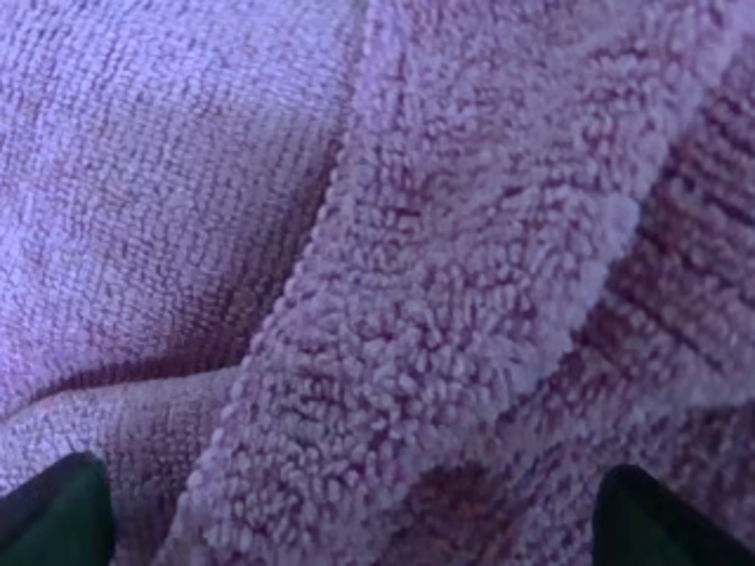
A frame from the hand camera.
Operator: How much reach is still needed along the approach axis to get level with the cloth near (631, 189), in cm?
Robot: It's 0.5cm.
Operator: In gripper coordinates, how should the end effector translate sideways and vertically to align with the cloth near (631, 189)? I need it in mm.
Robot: Move the gripper 30mm to the right and 42mm up.
